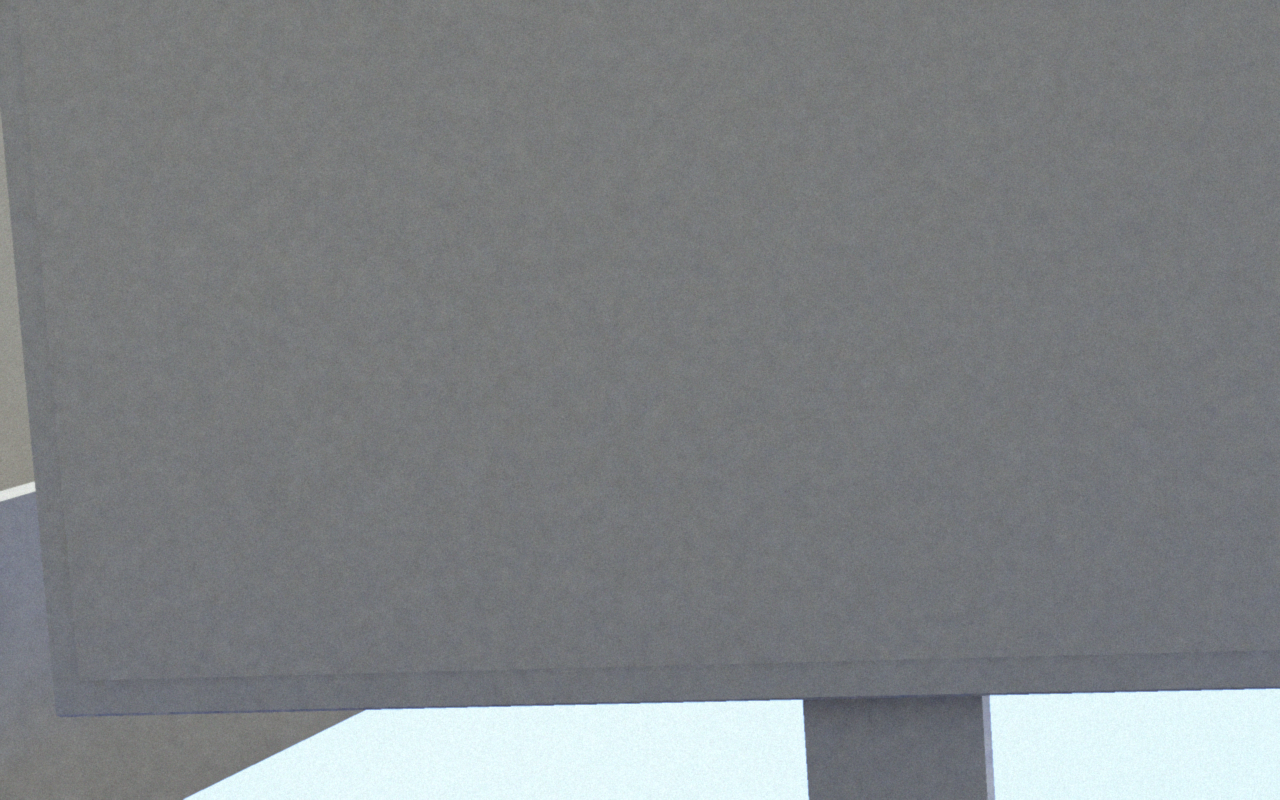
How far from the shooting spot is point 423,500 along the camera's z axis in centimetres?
97.0

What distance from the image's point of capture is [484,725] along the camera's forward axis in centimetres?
153.2

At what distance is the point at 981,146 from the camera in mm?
923

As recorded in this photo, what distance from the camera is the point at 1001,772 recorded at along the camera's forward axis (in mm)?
1372

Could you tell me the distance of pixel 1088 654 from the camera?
937mm

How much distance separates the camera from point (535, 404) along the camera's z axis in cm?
95.9

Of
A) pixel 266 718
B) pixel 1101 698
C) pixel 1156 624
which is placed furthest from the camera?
pixel 266 718

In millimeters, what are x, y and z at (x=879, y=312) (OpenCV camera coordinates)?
(71, -26, 935)

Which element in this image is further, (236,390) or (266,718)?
(266,718)

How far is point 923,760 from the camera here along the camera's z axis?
3.153ft

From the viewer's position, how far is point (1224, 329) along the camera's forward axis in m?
0.916

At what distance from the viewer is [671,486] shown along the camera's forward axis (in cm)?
95.4

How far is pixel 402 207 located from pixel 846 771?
0.720 feet

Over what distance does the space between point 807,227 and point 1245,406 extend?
0.454ft

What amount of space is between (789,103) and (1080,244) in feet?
0.312

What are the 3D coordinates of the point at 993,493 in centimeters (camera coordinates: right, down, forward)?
(10.5, 2.8, 93.6)

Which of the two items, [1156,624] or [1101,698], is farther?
[1101,698]

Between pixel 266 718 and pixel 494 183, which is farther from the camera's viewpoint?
pixel 266 718

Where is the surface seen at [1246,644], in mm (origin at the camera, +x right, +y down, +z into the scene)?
(178, 72, 927)

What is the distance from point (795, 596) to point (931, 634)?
42 millimetres

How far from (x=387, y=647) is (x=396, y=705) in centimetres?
1.9

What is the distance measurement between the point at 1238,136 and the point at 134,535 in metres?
0.361

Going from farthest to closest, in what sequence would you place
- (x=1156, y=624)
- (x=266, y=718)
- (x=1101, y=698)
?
(x=266, y=718), (x=1101, y=698), (x=1156, y=624)
